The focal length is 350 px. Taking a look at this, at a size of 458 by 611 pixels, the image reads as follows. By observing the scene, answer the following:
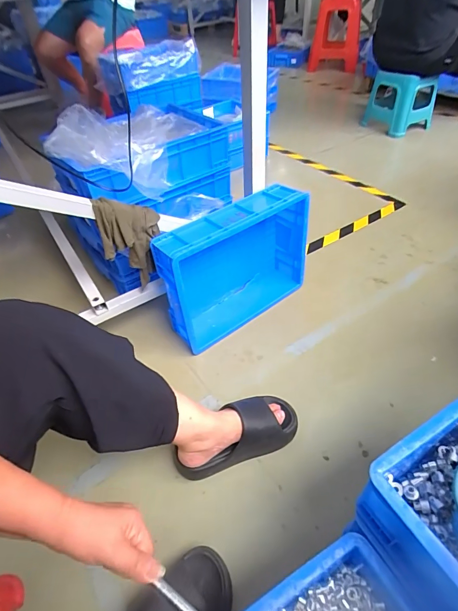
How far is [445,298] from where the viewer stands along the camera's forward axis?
3.274 ft

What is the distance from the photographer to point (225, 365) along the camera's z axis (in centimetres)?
88.9

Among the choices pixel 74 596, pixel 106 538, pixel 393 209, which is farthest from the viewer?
pixel 393 209

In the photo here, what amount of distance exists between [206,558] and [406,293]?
839 mm

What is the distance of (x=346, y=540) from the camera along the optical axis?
43.2cm

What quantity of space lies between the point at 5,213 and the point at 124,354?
1.130m

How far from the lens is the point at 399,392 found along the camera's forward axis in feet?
2.653

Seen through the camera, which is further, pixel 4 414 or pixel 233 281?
pixel 233 281

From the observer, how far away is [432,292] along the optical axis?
1.020 metres

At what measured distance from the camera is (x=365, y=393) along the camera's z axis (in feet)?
2.658

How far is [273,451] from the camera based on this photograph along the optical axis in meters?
0.725

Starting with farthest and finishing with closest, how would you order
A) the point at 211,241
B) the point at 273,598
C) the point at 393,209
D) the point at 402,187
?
the point at 402,187, the point at 393,209, the point at 211,241, the point at 273,598

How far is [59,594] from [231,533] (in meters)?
0.291

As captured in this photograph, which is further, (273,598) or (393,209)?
(393,209)

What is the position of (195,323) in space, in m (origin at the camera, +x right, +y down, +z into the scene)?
(-0.093, 0.048, 0.968)

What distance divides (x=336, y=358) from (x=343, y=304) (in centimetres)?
21.0

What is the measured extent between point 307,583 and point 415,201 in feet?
4.562

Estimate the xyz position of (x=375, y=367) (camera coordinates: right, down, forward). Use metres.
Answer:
(0.355, 0.151, 0.854)

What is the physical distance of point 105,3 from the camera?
81.56 inches

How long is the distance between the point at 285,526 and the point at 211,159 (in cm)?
86.1

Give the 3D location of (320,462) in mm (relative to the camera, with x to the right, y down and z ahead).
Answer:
(183, 314, 708)

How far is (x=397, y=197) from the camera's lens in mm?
1377
